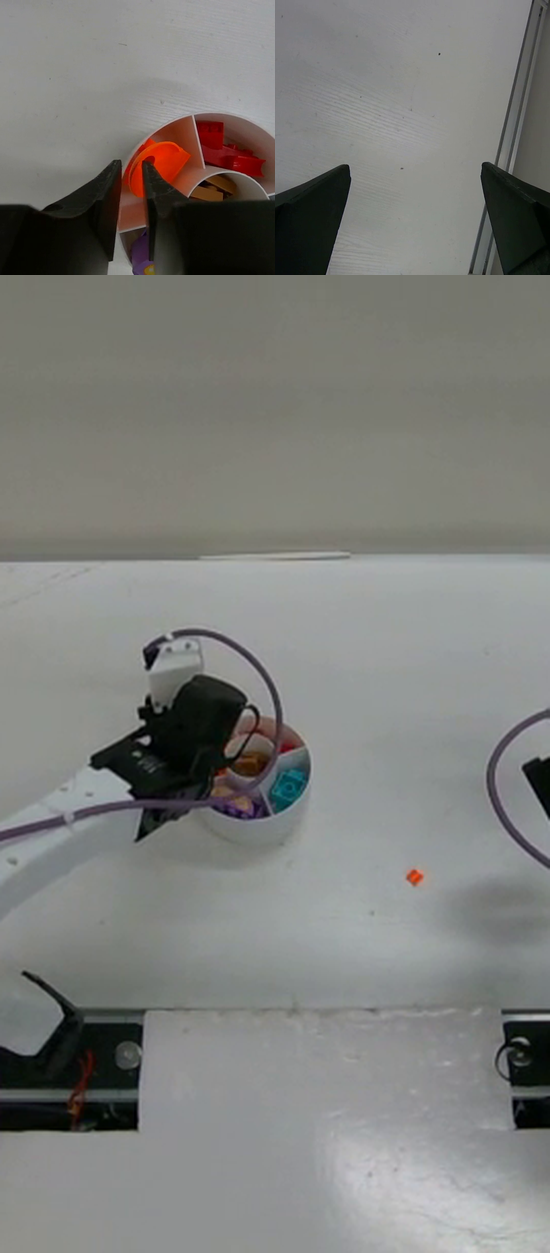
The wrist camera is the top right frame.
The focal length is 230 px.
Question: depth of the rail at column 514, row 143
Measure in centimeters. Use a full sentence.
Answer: Seen from the camera, the rail at column 514, row 143 lies at a depth of 42.9 cm.

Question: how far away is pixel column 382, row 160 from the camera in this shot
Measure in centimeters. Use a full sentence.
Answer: Pixel column 382, row 160 has a depth from the camera of 31.3 cm.

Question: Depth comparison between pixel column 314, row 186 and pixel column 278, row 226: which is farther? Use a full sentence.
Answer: Between pixel column 314, row 186 and pixel column 278, row 226, the object deeper in the scene is pixel column 314, row 186.

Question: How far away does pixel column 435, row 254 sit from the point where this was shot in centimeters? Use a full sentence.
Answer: The distance between the lens and pixel column 435, row 254 is 33.6 cm.

